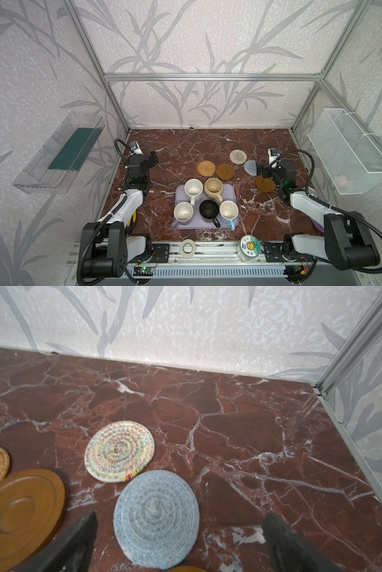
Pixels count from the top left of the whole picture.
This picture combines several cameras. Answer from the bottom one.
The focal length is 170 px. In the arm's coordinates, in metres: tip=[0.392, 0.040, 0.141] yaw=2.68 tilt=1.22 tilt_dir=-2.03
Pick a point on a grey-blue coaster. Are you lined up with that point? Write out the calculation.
Grey-blue coaster: at (156, 519)
Spot straight below the gripper: (176, 555)
Error right in the picture ≈ -0.025 m
Error up in the picture ≈ 0.034 m
Picture right, in the arm's axes = (cos(yaw), sin(yaw)) = (cos(2.68), sin(2.68)) = (-0.895, 0.445)
Picture up, in the arm's axes = (-sin(yaw), cos(yaw)) = (-0.445, -0.895)
Move = error right × picture right + error up × picture up = -0.025 × (-0.895, 0.445) + 0.034 × (-0.445, -0.895) = (0.007, -0.042) m
New position = tip + move = (0.392, 0.040) + (0.007, -0.042) = (0.399, -0.002) m
Distance to move = √(0.007² + (-0.042)²) = 0.043 m
Lined up (within 0.02 m)? 0.043 ≥ 0.02, so no
